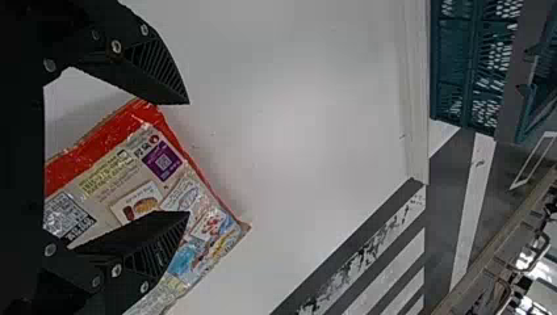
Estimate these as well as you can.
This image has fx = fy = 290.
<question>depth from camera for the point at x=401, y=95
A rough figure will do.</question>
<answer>Roughly 0.51 meters.</answer>
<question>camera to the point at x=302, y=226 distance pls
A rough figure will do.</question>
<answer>About 0.49 meters from the camera.</answer>
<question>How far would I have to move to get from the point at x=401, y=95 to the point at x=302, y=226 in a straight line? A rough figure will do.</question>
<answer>Just about 0.29 meters.</answer>
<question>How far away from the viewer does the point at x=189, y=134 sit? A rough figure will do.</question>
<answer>I'd say 0.31 meters.</answer>
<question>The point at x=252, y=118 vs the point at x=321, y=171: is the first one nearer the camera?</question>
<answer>yes</answer>
